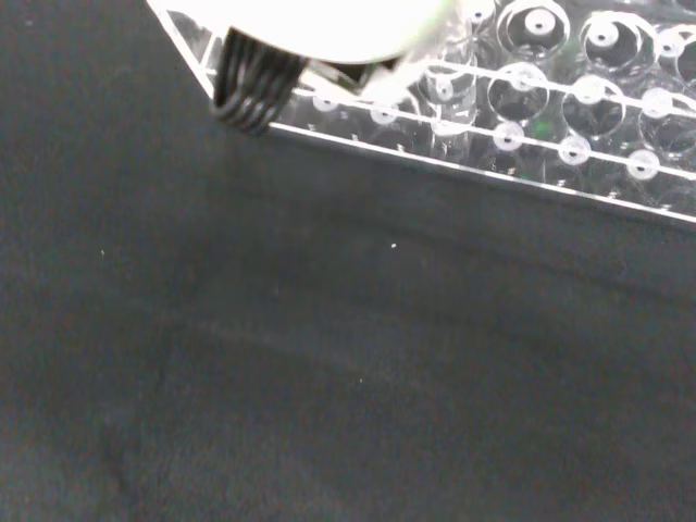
<question>Using depth, how far is the surface at (2, 47) from the surface at (448, 369) (mm)? Leave out the unit.</question>
<answer>233</answer>
<question>Estimate the camera's range to the surface at (2, 47). Give it in mm. Leave out the unit.</question>
<answer>290</answer>
<question>In three-dimensional space, how far apart are the surface at (70, 235) and the surface at (39, 125) (mm)? Leave out the unit.</question>
<answer>52</answer>
